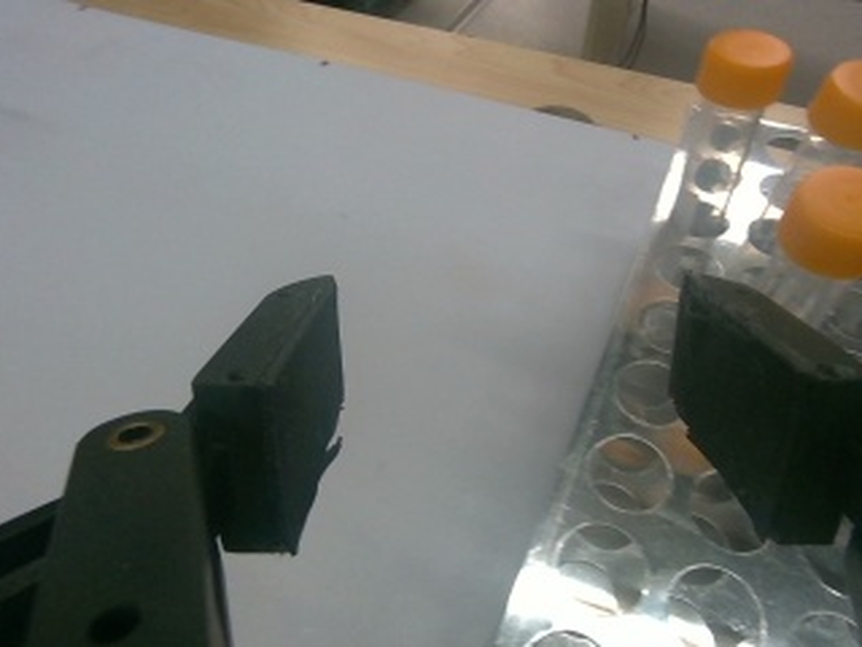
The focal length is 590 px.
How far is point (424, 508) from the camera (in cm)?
20.4
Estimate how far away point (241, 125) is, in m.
0.336
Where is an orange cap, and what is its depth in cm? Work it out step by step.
Location: (744, 66)
Edge pixels: (703, 55), (785, 83)
Size in the image = sqrt((785 - 703)^2 + (83 - 55)^2) = 87 px
Real size ≈ 2.1 cm
Depth = focal length * real size / size in the image = 590 * 2.1 / 87 = 14.2 cm
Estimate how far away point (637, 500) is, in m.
0.133
